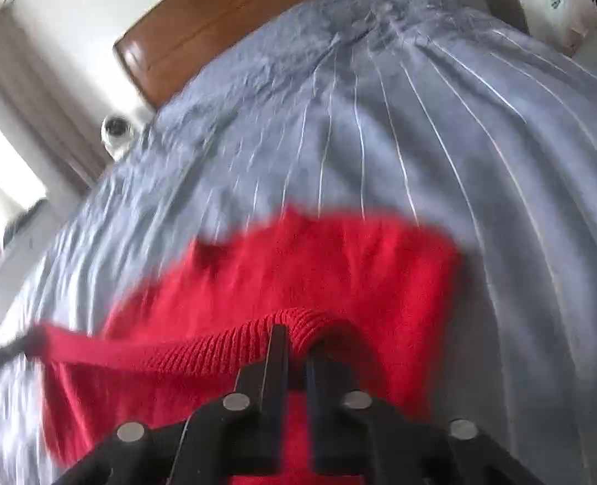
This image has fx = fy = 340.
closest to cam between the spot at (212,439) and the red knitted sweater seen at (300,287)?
the spot at (212,439)

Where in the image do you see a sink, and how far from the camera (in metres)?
I can't tell, because I don't see any sink.

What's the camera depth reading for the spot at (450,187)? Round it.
0.26 m

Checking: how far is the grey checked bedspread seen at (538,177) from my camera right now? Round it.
0.22 m

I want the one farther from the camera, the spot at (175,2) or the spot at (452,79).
the spot at (175,2)

